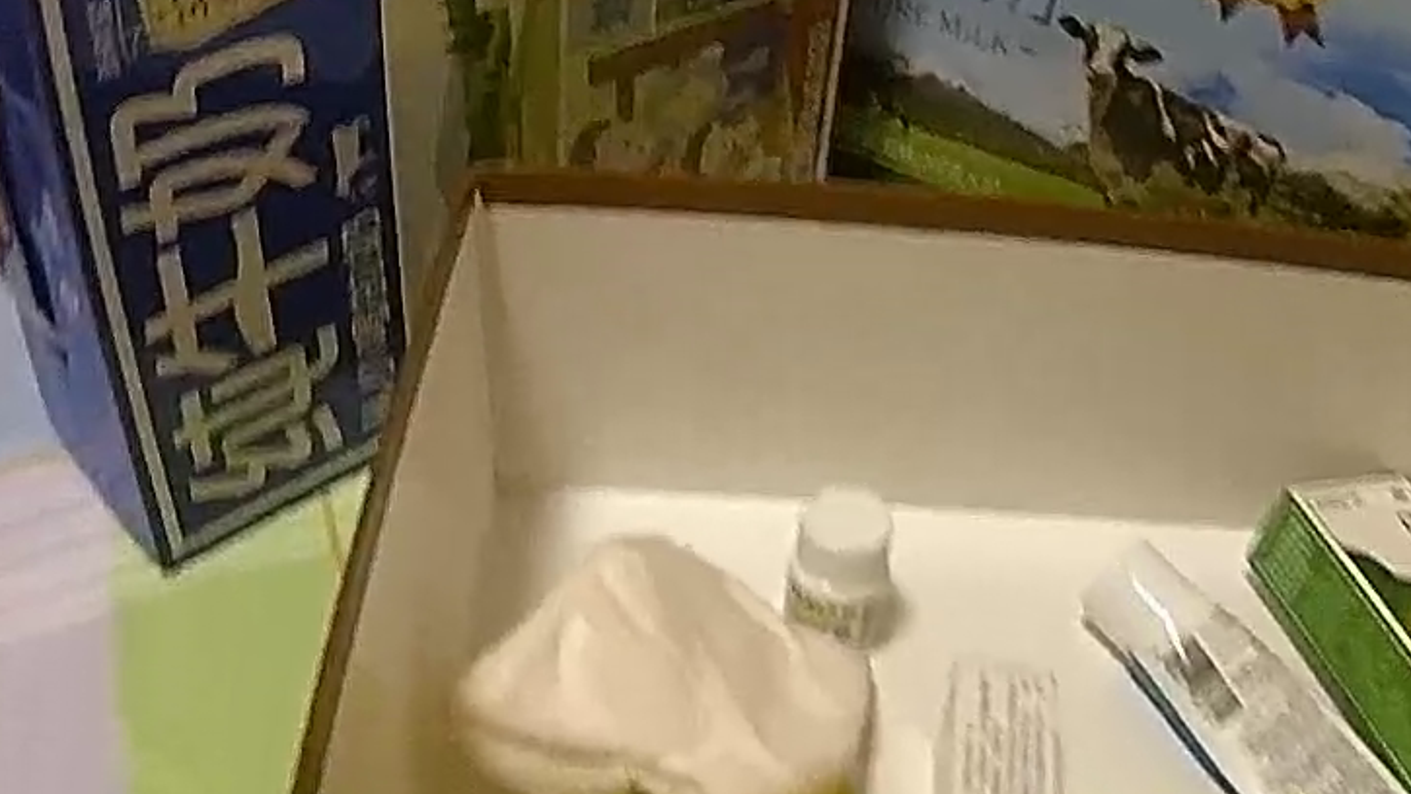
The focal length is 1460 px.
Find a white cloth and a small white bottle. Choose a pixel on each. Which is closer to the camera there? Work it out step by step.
White cloth: at (652, 678), depth ~ 33.5 cm
Small white bottle: at (837, 565), depth ~ 38.0 cm
Depths: 33.5 < 38.0
Closer to the camera: white cloth
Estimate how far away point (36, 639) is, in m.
0.395
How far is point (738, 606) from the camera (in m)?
0.370
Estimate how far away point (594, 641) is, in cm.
33.5
